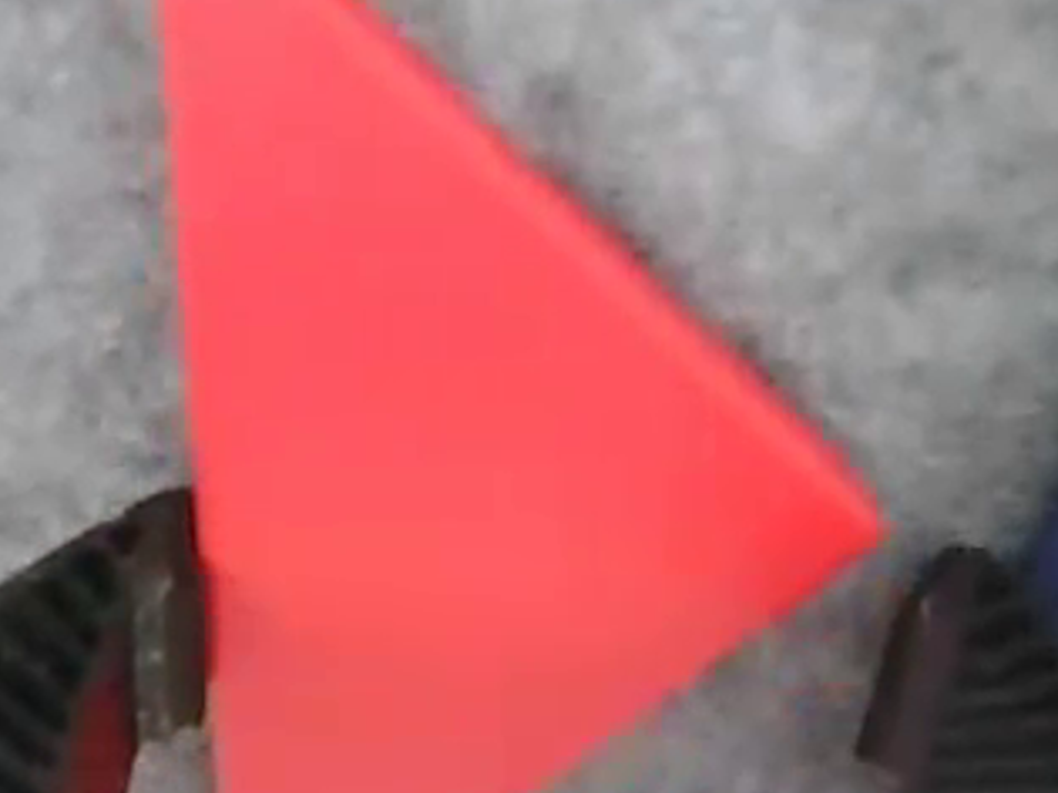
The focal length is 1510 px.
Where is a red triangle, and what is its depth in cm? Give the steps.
Pixel: (505, 498)
Edges: (188, 413), (751, 371)
Apparent span = √((751 - 188)² + (413 - 371)²) = 565 px
Actual span ≈ 3.9 cm
Depth = focal length × actual span / apparent span = 1510 × 3.9 / 565 = 10.4 cm
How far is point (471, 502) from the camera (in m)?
0.107
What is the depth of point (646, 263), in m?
0.108
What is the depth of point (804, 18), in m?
0.099
